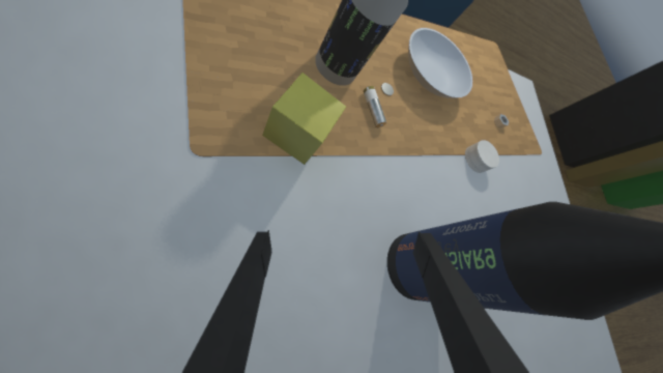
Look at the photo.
**Tell which is farther away: the cylinder at column 482, row 156 or the nut at column 501, row 121. Reply in plain English.**
Given the cylinder at column 482, row 156 and the nut at column 501, row 121, the farther one from the lens is the nut.

**What distance separates the bowl at column 438, row 64 from the camera in cm? Reply in plain English.**
The image puts the bowl at column 438, row 64 at a depth of 40.6 centimetres.

**Between the battery at column 374, row 107 and the coin at column 386, row 89, what's the distance in cm? Reply in plain English.**
The battery at column 374, row 107 and the coin at column 386, row 89 sit about 5.3 centimetres from each other.

**depth from camera for the battery at column 374, row 107
Use cm. Reply in plain English.**
Looking through the camera, the battery at column 374, row 107 is about 30.9 centimetres away.

**Which is the more distant of the cube at column 303, row 118 and the bottle at column 544, row 260? Reply in plain English.**
As for the cube at column 303, row 118 and the bottle at column 544, row 260, the farther away is the cube.

**Camera-to-point column 392, row 153 range in cm? Reply in plain English.**
The image puts point column 392, row 153 at a depth of 31.4 centimetres.

**Based on this photo, what's the distance between the nut at column 501, row 121 and the cylinder at column 482, row 156 in cm? Reply in plain English.**
The direct distance between the nut at column 501, row 121 and the cylinder at column 482, row 156 works out to 12.0 centimetres.

